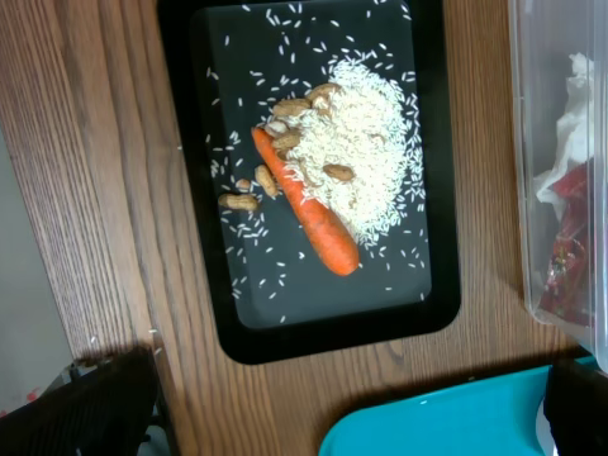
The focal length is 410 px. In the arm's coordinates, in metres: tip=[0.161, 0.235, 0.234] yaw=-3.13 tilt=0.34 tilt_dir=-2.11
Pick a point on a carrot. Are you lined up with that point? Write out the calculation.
Carrot: at (332, 242)
Where the gripper would land: (297, 223)
Gap right in the image ~ 0.025 m
Gap up in the image ~ -0.012 m
Image right, in the arm's axes = (cos(yaw), sin(yaw)) = (cos(-3.13), sin(-3.13)) = (-1.000, -0.012)
Image up, in the arm's axes = (-sin(yaw), cos(yaw)) = (0.012, -1.000)
Move = gap right * image right + gap up * image up = 0.025 * (-1.000, -0.012) + (-0.012) * (0.012, -1.000) = (-0.025, 0.012) m
Target = tip + move = (0.161, 0.235) + (-0.025, 0.012) = (0.136, 0.247) m
Length of the move = sqrt((-0.025)**2 + 0.012**2) = 0.028 m
Lined up (within 0.02 m)? 0.028 >= 0.02, so no
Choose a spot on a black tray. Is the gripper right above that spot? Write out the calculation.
Black tray: at (329, 312)
Where the gripper would land: (297, 223)
Gap right in the image ~ 0.026 m
Gap up in the image ~ -0.076 m
Image right, in the arm's axes = (cos(yaw), sin(yaw)) = (cos(-3.13), sin(-3.13)) = (-1.000, -0.012)
Image up, in the arm's axes = (-sin(yaw), cos(yaw)) = (0.012, -1.000)
Move = gap right * image right + gap up * image up = 0.026 * (-1.000, -0.012) + (-0.076) * (0.012, -1.000) = (-0.027, 0.076) m
Target = tip + move = (0.161, 0.235) + (-0.027, 0.076) = (0.134, 0.311) m
Length of the move = sqrt((-0.027)**2 + 0.076**2) = 0.081 m
Lined up (within 0.02 m)? 0.081 >= 0.02, so no
